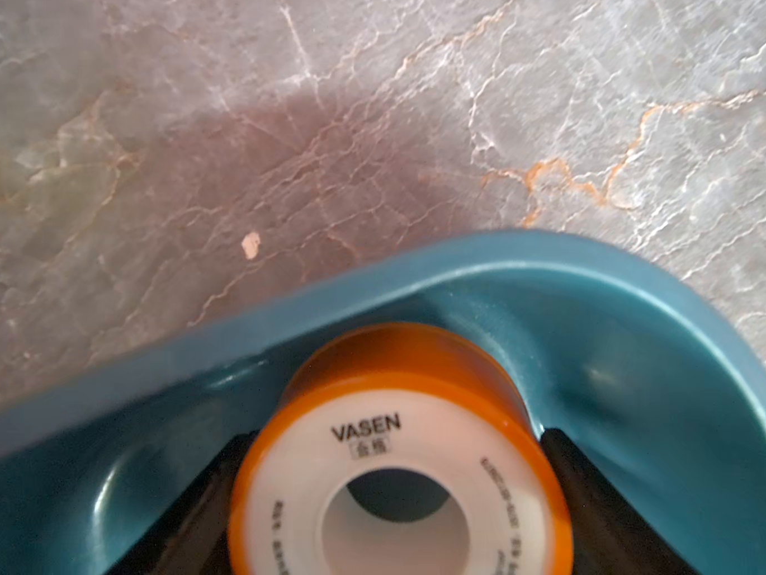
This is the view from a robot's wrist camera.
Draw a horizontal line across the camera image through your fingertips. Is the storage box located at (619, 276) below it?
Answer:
no
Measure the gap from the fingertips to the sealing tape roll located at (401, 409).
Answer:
~0.038 m
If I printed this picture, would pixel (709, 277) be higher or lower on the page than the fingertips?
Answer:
higher
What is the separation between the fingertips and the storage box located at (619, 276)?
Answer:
~0.068 m
